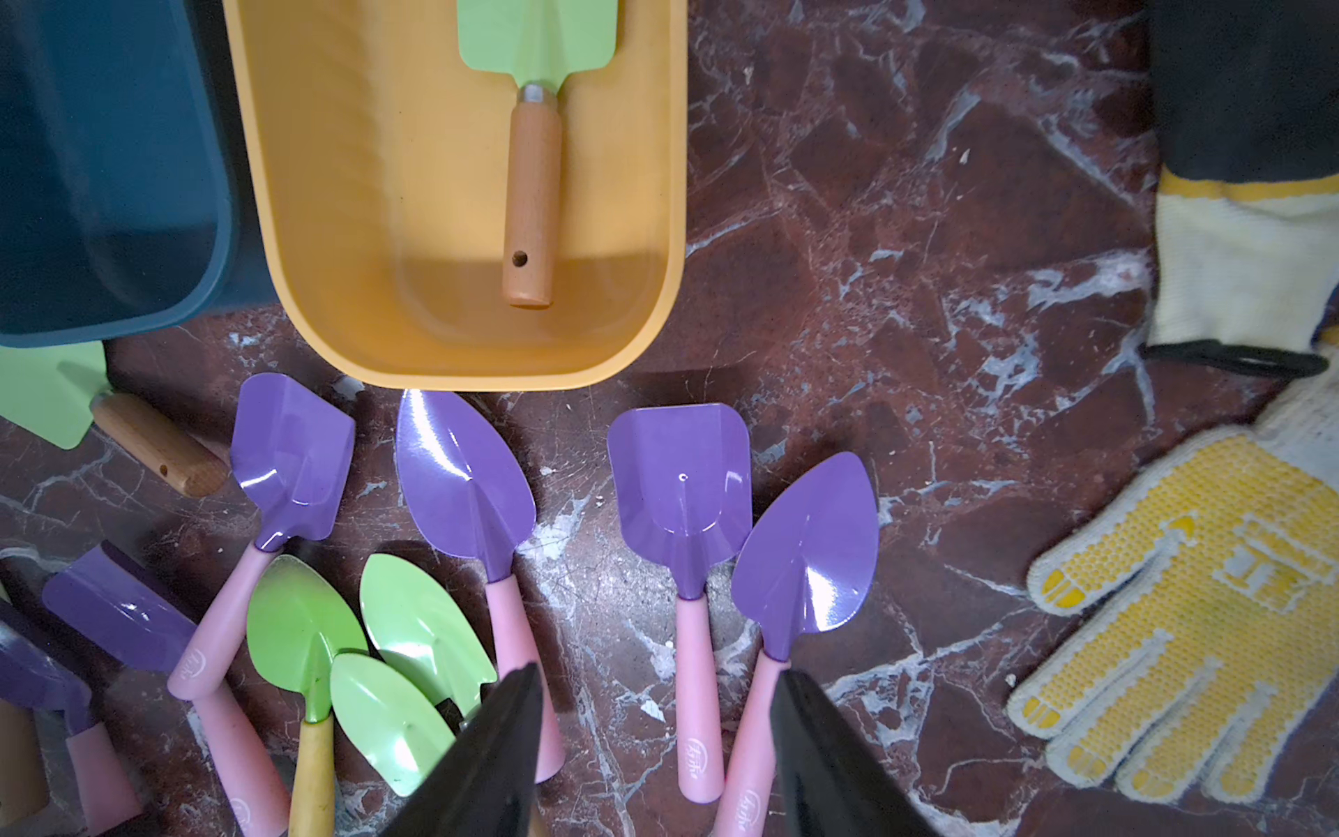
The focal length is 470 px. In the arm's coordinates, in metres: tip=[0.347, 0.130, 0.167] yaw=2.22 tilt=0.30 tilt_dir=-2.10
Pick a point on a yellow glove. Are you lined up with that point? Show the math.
Yellow glove: at (1192, 672)
Going straight down, the gripper lands at: (691, 472)
Error right in the image ≈ 0.255 m
Error up in the image ≈ -0.091 m
Image right, in the arm's axes = (cos(yaw), sin(yaw)) = (cos(2.22), sin(2.22)) = (-0.605, 0.797)
Image up, in the arm's axes = (-sin(yaw), cos(yaw)) = (-0.797, -0.605)
Move = error right * image right + error up * image up = 0.255 * (-0.605, 0.797) + (-0.091) * (-0.797, -0.605) = (-0.082, 0.258) m
Target = tip + move = (0.347, 0.130) + (-0.082, 0.258) = (0.265, 0.388) m
Distance to move = sqrt((-0.082)^2 + 0.258^2) = 0.271 m
Lined up (within 0.02 m)? 0.271 >= 0.02, so no
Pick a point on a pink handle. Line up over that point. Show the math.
Pink handle: at (694, 664)
Going straight down, the gripper lands at: (691, 472)
Error right in the image ≈ 0.004 m
Error up in the image ≈ -0.099 m
Image right, in the arm's axes = (cos(yaw), sin(yaw)) = (cos(2.22), sin(2.22)) = (-0.605, 0.797)
Image up, in the arm's axes = (-sin(yaw), cos(yaw)) = (-0.797, -0.605)
Move = error right * image right + error up * image up = 0.004 * (-0.605, 0.797) + (-0.099) * (-0.797, -0.605) = (0.076, 0.063) m
Target = tip + move = (0.347, 0.130) + (0.076, 0.063) = (0.423, 0.193) m
Distance to move = sqrt(0.076^2 + 0.063^2) = 0.099 m
Lined up to begin with (within 0.02 m)? 0.099 >= 0.02, so no
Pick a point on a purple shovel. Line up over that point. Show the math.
Purple shovel: at (681, 460)
Going straight down, the gripper lands at: (691, 472)
Error right in the image ≈ -0.006 m
Error up in the image ≈ 0.006 m
Image right, in the arm's axes = (cos(yaw), sin(yaw)) = (cos(2.22), sin(2.22)) = (-0.605, 0.797)
Image up, in the arm's axes = (-sin(yaw), cos(yaw)) = (-0.797, -0.605)
Move = error right * image right + error up * image up = -0.006 * (-0.605, 0.797) + 0.006 * (-0.797, -0.605) = (-0.001, -0.008) m
Target = tip + move = (0.347, 0.130) + (-0.001, -0.008) = (0.346, 0.122) m
Distance to move = sqrt((-0.001)^2 + (-0.008)^2) = 0.008 m
Lined up to begin with (within 0.02 m)? 0.008 < 0.02, so yes
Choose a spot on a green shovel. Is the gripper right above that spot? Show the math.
Green shovel: at (304, 626)
Going straight down, the gripper lands at: (691, 472)
Error right in the image ≈ -0.236 m
Error up in the image ≈ -0.104 m
Image right, in the arm's axes = (cos(yaw), sin(yaw)) = (cos(2.22), sin(2.22)) = (-0.605, 0.797)
Image up, in the arm's axes = (-sin(yaw), cos(yaw)) = (-0.797, -0.605)
Move = error right * image right + error up * image up = -0.236 * (-0.605, 0.797) + (-0.104) * (-0.797, -0.605) = (0.226, -0.125) m
Target = tip + move = (0.347, 0.130) + (0.226, -0.125) = (0.573, 0.005) m
Distance to move = sqrt(0.226^2 + (-0.125)^2) = 0.258 m
Lined up (within 0.02 m)? 0.258 >= 0.02, so no
